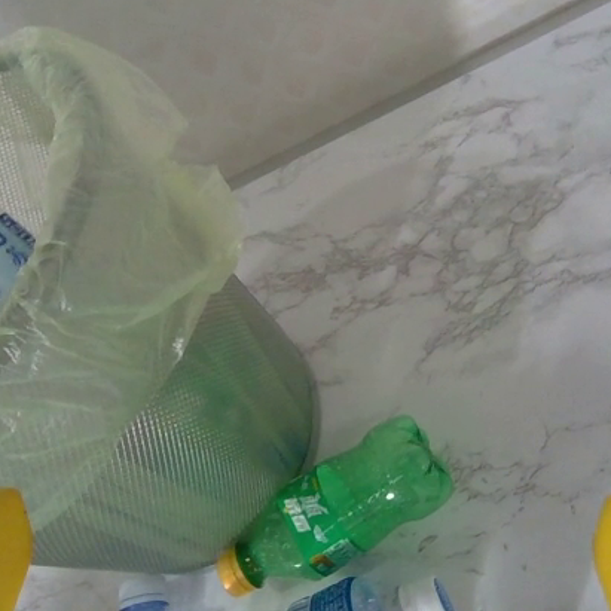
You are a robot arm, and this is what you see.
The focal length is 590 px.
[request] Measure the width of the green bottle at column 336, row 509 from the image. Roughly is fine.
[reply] 2in, roughly.
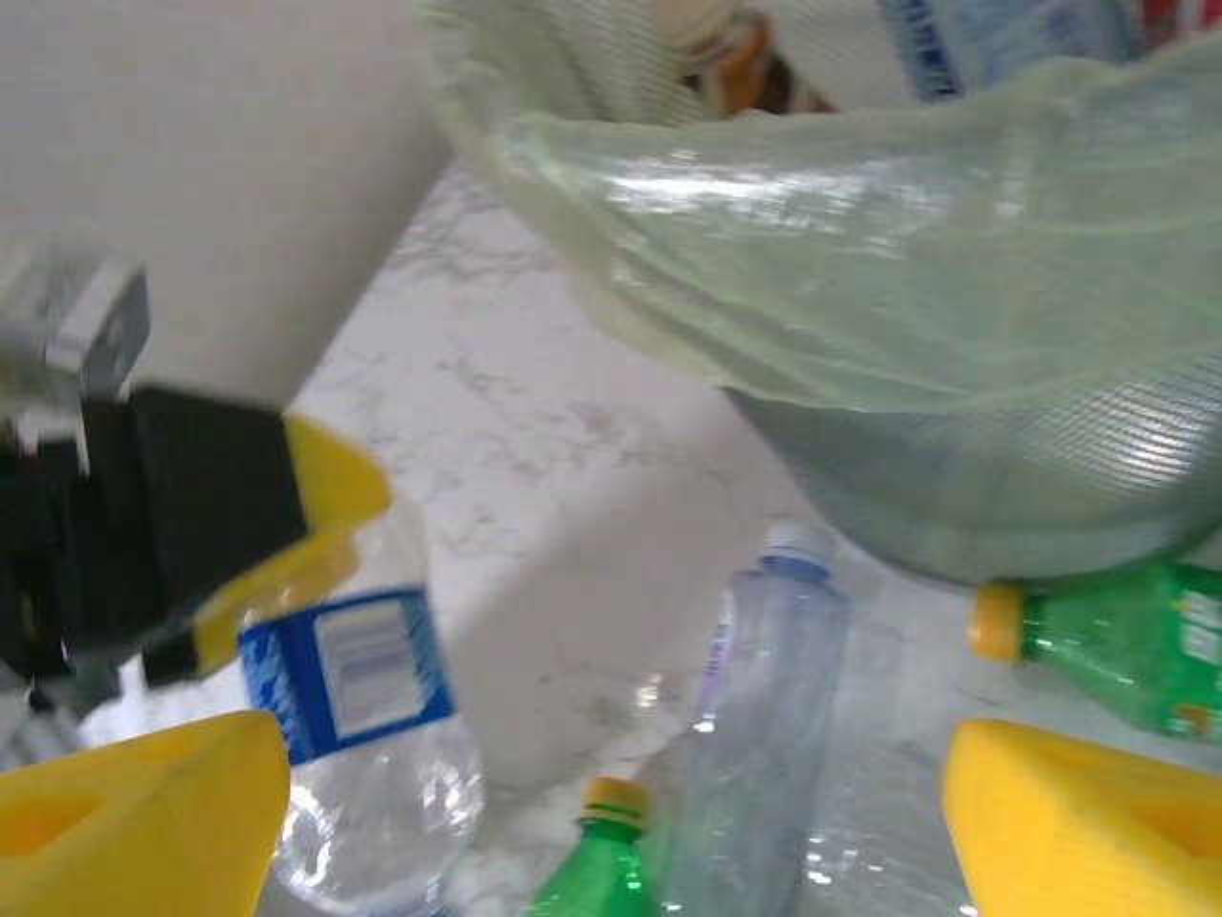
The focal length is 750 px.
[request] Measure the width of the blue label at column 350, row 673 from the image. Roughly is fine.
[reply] 2in, roughly.
